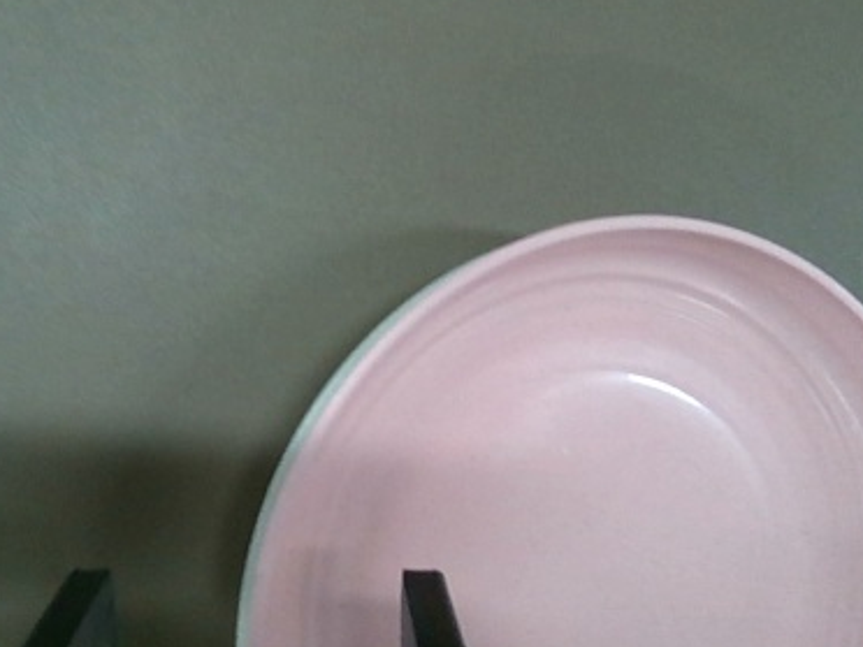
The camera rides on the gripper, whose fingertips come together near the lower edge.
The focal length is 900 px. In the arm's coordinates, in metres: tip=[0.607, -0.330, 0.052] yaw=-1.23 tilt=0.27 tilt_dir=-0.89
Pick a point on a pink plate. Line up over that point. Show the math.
Pink plate: pixel (632, 497)
Going straight down, the gripper lands at: (209, 529)
Offset right in the image ≈ 0.113 m
Offset up in the image ≈ 0.001 m
Image right, in the arm's axes = (cos(yaw), sin(yaw)) = (cos(-1.23), sin(-1.23)) = (0.334, -0.942)
Image up, in the arm's axes = (-sin(yaw), cos(yaw)) = (0.942, 0.334)
Move = offset right · image right + offset up · image up = 0.113 · (0.334, -0.942) + 0.001 · (0.942, 0.334) = (0.039, -0.106) m
Target = tip + move = (0.607, -0.330) + (0.039, -0.106) = (0.646, -0.436) m
Distance to move = √(0.039² + (-0.106)²) = 0.113 m
Lined up before moving (within 0.02 m)? 0.113 ≥ 0.02, so no
